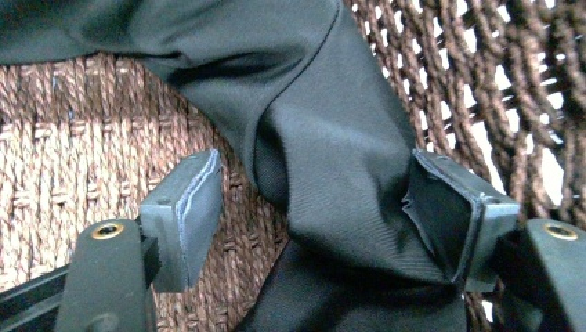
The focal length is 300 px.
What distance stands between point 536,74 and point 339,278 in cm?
8.2

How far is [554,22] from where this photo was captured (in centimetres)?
7.0

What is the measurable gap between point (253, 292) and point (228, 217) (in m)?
0.031

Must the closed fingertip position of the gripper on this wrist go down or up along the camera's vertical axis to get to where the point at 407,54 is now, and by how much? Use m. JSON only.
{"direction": "up", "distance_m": 0.050}

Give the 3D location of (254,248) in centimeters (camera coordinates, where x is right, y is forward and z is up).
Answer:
(-1.5, 12.1, -3.3)

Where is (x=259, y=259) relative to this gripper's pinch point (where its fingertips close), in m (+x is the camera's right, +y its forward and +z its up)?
(-0.023, 0.007, -0.030)

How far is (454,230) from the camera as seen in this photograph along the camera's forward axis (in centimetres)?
7.5

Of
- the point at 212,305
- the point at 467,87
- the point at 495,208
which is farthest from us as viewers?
the point at 212,305

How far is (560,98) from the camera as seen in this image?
0.070 meters

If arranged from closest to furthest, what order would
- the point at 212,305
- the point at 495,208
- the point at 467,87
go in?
the point at 495,208 < the point at 467,87 < the point at 212,305

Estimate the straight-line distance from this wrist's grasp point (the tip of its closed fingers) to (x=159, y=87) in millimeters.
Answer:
79

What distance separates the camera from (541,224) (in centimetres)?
6.3

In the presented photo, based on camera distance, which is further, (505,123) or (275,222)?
(275,222)

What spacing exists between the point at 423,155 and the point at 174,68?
0.314 ft

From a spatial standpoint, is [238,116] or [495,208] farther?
[238,116]

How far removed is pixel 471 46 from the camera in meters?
0.090

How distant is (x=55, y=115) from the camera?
0.372 ft

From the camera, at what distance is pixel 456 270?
75 mm

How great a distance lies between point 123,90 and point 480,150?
131 mm

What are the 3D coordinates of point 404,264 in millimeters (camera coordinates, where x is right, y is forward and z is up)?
(31, 84, -28)

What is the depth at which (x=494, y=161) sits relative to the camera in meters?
0.081

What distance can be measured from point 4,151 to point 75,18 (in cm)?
5.4

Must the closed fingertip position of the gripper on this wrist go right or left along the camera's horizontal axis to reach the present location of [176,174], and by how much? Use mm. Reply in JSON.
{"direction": "left", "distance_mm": 41}

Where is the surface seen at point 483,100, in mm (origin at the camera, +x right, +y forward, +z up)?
(55, 87, 19)

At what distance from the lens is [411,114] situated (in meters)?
0.116

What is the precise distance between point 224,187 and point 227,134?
0.072 ft

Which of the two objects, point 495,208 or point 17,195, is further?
point 17,195
